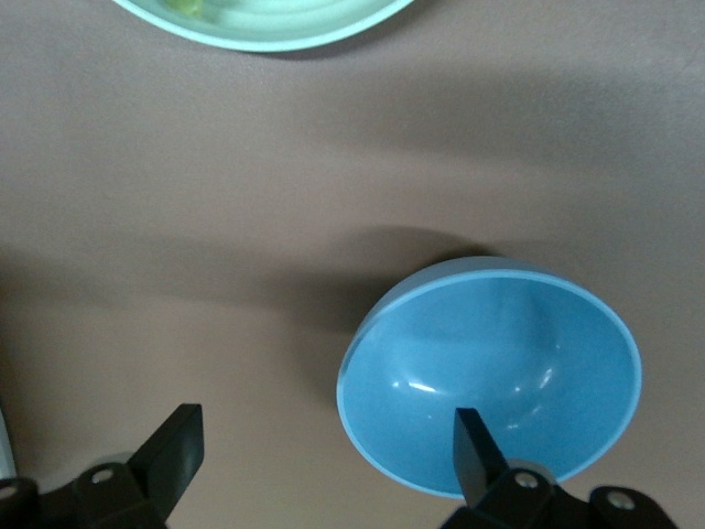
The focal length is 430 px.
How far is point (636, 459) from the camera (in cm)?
27.9
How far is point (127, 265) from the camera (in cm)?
23.7
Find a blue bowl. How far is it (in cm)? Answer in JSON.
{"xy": [492, 335], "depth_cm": 23.9}
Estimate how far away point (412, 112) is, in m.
0.19
